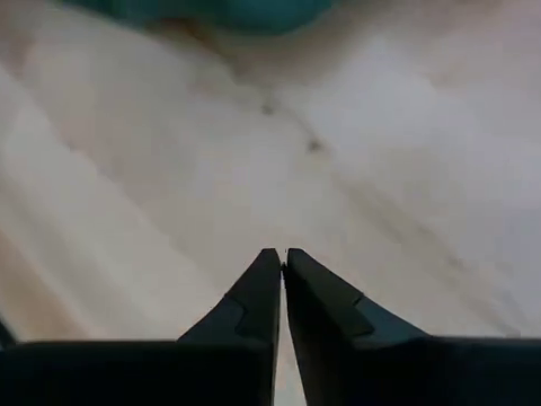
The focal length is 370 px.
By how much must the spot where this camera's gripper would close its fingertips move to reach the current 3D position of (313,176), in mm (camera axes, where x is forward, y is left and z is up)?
(54, -15, 31)

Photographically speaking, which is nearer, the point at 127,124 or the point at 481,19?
the point at 481,19

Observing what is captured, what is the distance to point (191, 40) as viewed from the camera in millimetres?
178

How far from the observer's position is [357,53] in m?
0.15

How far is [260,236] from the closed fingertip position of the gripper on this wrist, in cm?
6.5

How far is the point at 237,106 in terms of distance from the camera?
173 mm

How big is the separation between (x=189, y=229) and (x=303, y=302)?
116 millimetres

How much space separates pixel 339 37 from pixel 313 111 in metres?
0.03

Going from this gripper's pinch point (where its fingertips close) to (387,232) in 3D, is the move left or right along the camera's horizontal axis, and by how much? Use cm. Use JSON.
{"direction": "right", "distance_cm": 4.5}

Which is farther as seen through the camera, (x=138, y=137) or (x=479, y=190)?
(x=138, y=137)

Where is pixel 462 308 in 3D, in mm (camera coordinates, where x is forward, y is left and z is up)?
(149, -77, -42)

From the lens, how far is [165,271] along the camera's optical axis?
0.19 meters

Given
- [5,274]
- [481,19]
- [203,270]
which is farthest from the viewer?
[5,274]

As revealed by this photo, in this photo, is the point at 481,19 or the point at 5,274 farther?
the point at 5,274

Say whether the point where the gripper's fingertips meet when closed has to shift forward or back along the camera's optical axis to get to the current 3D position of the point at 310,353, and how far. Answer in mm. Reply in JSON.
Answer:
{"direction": "back", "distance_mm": 32}

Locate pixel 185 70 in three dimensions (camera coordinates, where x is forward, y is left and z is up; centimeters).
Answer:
(18.0, 4.3, 6.6)

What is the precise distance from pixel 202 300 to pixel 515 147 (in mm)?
152

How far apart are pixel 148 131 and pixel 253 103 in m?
0.06

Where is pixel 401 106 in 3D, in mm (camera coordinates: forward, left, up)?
(151, -53, 39)

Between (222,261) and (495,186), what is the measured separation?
4.77 inches

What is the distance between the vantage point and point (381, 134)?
6.06 inches

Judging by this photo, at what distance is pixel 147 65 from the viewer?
187 mm

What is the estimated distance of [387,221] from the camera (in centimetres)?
15.6

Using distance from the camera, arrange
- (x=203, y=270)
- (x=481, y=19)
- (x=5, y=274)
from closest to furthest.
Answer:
(x=481, y=19)
(x=203, y=270)
(x=5, y=274)

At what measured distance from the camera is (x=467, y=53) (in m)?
0.14

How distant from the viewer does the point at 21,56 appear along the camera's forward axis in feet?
0.71

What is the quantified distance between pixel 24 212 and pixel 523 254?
0.27 metres
